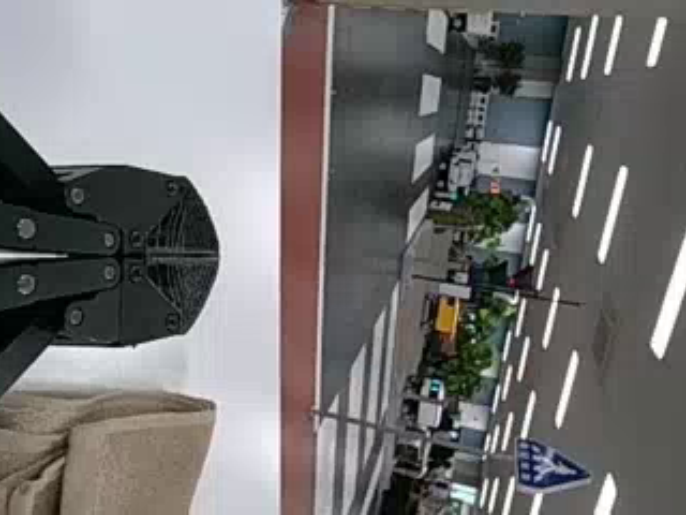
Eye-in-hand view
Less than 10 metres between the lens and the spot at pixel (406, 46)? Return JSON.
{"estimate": true}
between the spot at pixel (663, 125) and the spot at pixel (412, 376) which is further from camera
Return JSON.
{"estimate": "spot at pixel (412, 376)"}
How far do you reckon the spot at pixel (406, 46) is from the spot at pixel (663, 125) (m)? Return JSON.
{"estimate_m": 2.81}
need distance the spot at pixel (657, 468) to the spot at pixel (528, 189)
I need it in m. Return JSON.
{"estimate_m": 10.48}
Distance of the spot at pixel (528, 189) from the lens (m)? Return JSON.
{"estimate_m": 12.94}
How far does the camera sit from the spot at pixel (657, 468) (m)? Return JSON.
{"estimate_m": 3.52}
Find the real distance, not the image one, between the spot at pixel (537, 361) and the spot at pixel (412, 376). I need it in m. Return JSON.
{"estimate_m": 2.53}
